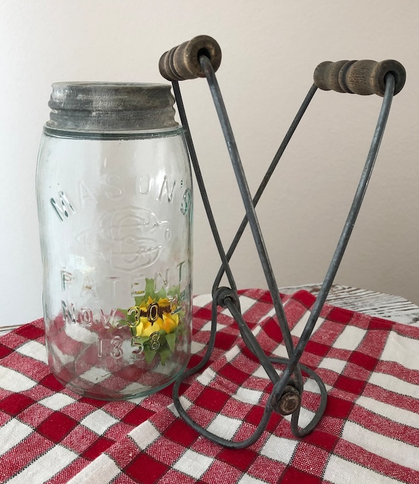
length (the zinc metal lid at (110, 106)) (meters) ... 0.070
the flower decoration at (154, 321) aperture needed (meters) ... 0.040
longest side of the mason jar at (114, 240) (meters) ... 0.193
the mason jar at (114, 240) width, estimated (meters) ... 0.092
